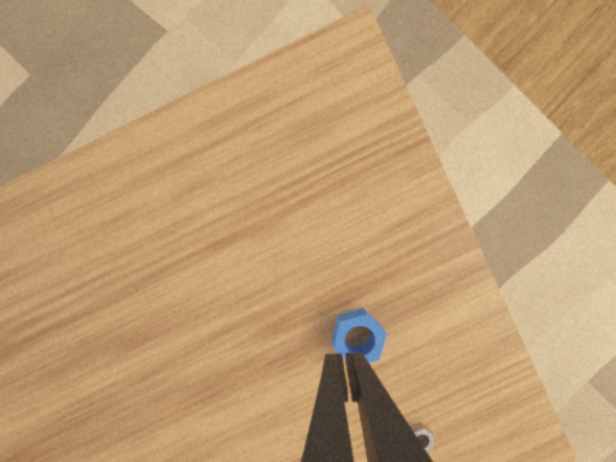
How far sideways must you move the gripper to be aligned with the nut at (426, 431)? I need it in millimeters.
56 millimeters to the right
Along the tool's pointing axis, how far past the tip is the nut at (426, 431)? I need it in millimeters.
Approximately 71 millimeters
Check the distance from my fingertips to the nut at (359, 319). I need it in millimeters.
Approximately 84 millimeters
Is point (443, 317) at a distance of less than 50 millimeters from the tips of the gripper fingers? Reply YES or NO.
NO
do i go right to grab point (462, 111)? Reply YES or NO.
YES
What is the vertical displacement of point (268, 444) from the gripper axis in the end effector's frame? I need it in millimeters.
108 millimeters down
